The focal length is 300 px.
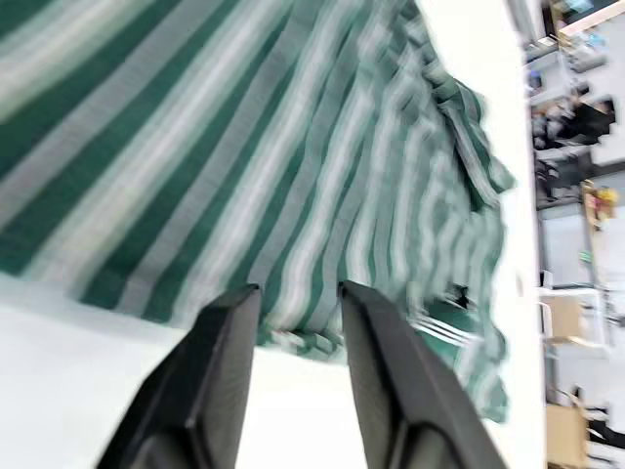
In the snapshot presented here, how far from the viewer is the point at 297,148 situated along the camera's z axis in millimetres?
168

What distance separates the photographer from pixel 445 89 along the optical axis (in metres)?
0.321

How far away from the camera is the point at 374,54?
235 mm

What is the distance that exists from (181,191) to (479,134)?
36.1 centimetres

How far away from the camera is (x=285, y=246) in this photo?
155 mm

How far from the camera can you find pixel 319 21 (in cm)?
19.2

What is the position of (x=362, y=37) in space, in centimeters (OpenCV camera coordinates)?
(4.0, -16.5, 22.5)

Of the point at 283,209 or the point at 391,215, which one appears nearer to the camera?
the point at 283,209

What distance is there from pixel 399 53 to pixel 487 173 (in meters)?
0.184

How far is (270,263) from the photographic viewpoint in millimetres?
147

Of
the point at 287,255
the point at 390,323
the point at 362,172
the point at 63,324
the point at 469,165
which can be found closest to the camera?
the point at 390,323

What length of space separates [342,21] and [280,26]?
6.6 cm

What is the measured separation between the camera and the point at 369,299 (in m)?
0.078

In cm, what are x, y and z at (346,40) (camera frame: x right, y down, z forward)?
(2.6, -15.2, 21.0)

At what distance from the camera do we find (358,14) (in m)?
0.225

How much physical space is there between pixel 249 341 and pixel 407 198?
0.207 m

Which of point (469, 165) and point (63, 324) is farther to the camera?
point (469, 165)

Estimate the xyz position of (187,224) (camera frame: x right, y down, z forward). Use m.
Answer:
(-0.050, -0.013, 0.121)

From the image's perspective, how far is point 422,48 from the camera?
0.304 m

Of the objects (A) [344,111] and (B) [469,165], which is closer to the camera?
(A) [344,111]

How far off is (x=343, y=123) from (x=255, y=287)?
151mm

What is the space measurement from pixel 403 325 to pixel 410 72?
0.291 m

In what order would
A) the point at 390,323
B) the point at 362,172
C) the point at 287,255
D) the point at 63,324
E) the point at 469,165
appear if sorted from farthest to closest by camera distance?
the point at 469,165 → the point at 362,172 → the point at 287,255 → the point at 63,324 → the point at 390,323
